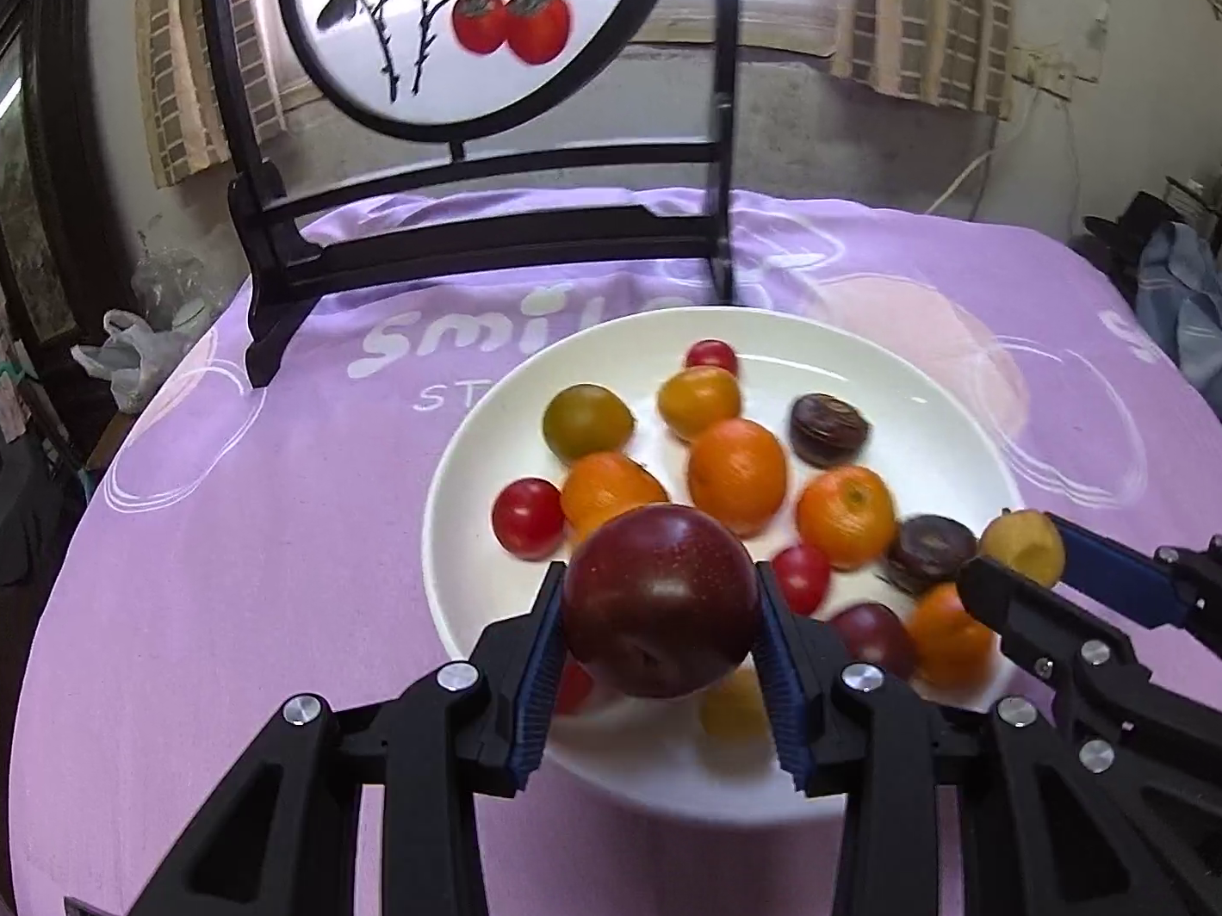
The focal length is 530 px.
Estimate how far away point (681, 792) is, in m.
0.134
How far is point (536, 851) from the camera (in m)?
0.139
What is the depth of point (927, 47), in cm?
53.8
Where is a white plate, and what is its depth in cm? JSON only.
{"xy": [896, 394], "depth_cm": 26.2}
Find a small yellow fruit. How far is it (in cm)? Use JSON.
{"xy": [1024, 544], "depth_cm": 11.0}
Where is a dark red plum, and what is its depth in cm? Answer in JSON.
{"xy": [662, 600], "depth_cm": 9.2}
